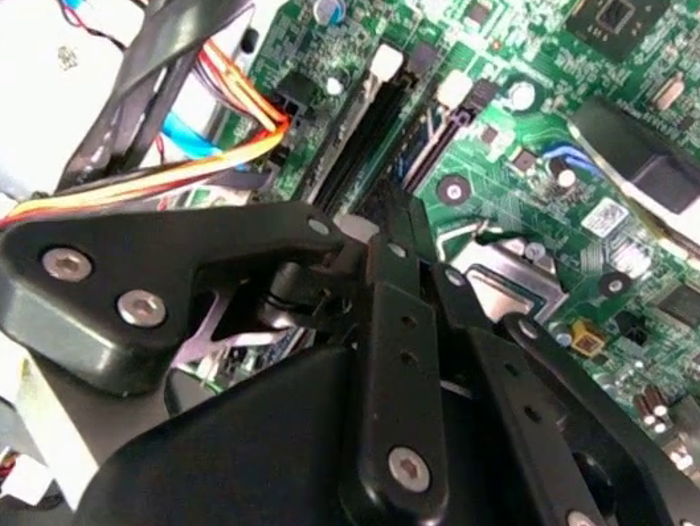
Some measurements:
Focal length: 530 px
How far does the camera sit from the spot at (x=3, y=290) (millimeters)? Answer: 71mm
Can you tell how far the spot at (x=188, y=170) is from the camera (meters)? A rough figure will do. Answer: 0.14m
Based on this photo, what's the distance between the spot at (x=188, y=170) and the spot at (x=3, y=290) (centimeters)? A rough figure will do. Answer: 7cm
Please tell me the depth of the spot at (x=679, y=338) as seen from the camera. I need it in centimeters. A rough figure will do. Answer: 21cm
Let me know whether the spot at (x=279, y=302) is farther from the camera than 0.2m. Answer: No
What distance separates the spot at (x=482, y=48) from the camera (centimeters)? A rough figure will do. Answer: 16cm
